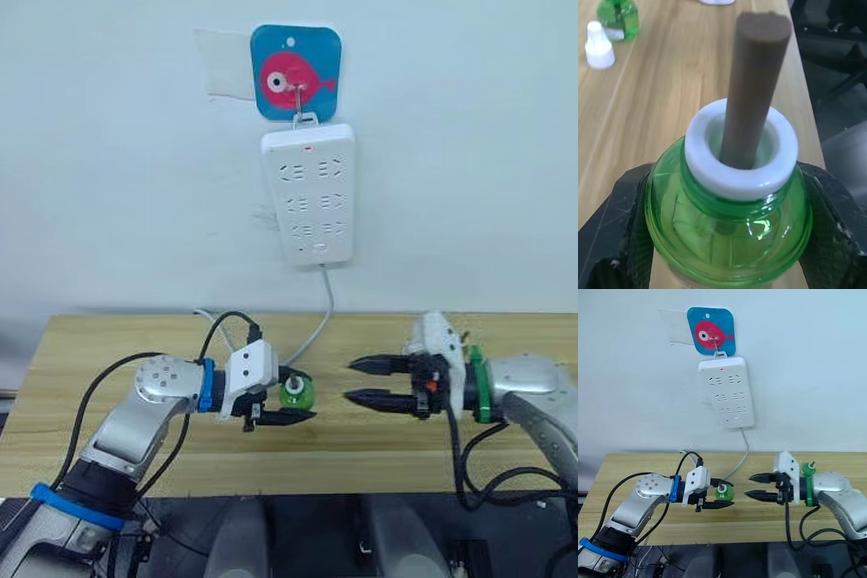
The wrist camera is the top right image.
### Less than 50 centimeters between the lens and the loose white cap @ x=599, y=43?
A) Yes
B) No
A) Yes

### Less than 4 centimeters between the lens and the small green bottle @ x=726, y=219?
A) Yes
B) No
B) No

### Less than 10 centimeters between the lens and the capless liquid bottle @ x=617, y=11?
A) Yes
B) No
B) No

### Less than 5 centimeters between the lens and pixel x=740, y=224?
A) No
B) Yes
A) No

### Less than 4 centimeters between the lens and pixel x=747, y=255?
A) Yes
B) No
B) No

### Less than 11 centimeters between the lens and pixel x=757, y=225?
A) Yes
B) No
A) Yes

